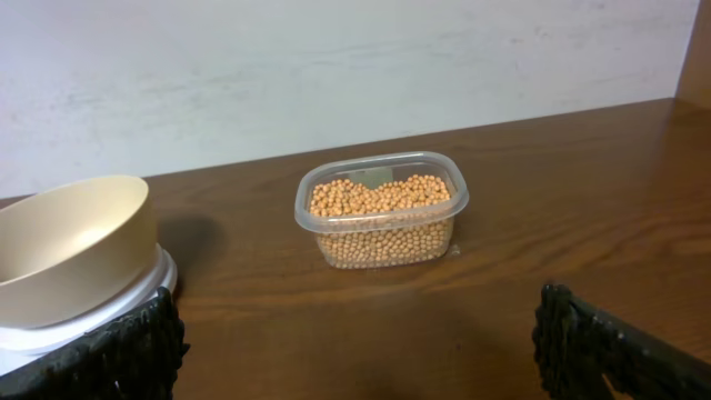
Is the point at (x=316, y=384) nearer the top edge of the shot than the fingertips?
No.

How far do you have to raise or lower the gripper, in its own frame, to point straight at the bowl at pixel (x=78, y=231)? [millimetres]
Move the gripper 118 mm down.

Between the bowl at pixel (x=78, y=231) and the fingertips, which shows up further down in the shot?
The fingertips are further down in the shot.

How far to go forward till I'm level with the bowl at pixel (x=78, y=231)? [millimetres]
About 255 mm, forward only.

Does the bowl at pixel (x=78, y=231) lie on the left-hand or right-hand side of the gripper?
The bowl at pixel (x=78, y=231)? left.

